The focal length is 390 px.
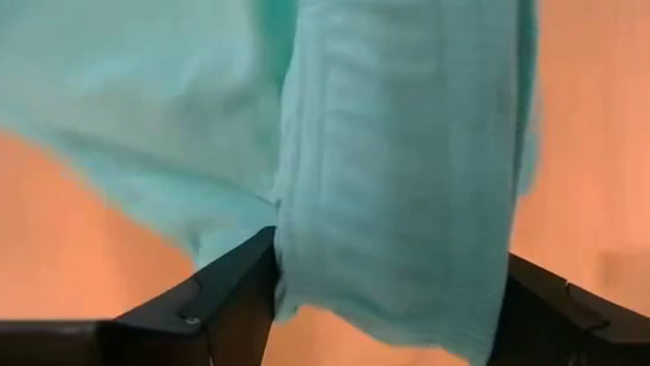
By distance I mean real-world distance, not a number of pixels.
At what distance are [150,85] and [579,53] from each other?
0.190 metres

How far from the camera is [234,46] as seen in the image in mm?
163

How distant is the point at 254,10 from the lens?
0.525ft

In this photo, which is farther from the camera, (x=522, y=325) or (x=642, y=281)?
(x=642, y=281)

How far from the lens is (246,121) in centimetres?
17.2

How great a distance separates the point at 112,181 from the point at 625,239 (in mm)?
253

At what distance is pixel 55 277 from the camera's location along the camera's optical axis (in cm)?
19.2

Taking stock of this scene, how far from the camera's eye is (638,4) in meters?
0.169

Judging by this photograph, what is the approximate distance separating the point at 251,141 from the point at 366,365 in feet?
0.434

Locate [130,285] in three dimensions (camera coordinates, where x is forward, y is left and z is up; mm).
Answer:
(194, 99, -52)

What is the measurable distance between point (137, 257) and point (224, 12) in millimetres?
124

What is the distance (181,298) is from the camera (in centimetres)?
6.6

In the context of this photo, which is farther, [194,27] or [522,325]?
[194,27]

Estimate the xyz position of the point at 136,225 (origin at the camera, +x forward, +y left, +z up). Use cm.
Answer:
(18.8, 9.3, -2.0)

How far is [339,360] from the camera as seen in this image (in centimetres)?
20.6

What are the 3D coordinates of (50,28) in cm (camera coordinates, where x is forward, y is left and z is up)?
(16.3, 11.8, 6.7)

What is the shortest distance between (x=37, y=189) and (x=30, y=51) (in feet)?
0.209

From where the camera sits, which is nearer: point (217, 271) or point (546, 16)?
point (217, 271)

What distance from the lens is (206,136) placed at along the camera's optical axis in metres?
0.173

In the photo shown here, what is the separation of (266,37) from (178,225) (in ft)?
0.315

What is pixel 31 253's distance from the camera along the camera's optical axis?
0.621 ft
